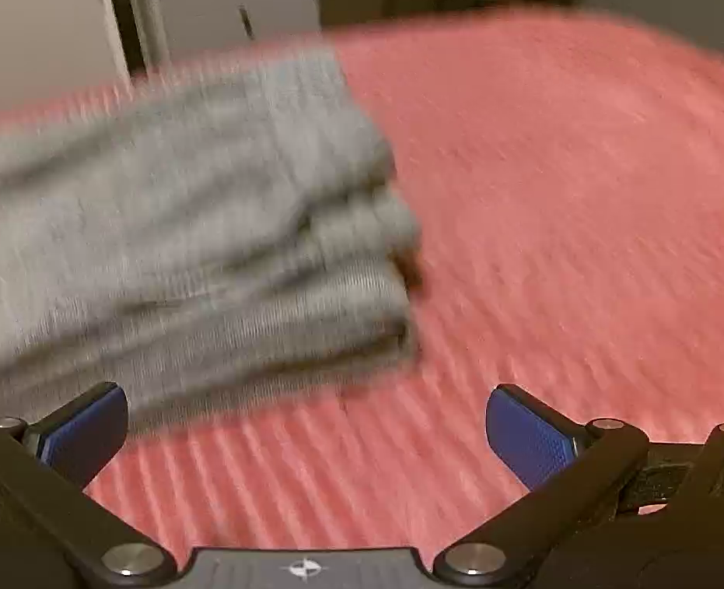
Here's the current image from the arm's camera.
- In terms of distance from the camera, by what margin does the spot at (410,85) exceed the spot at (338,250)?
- About 0.21 m
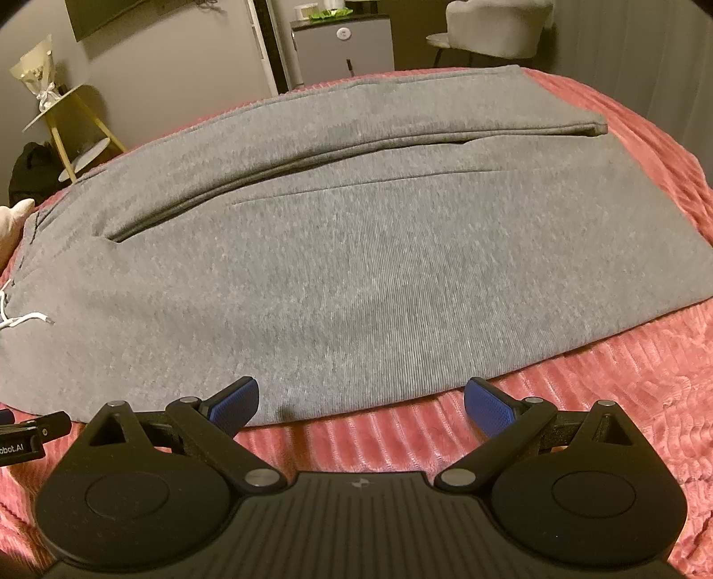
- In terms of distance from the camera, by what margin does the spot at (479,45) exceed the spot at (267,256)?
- About 0.80 m
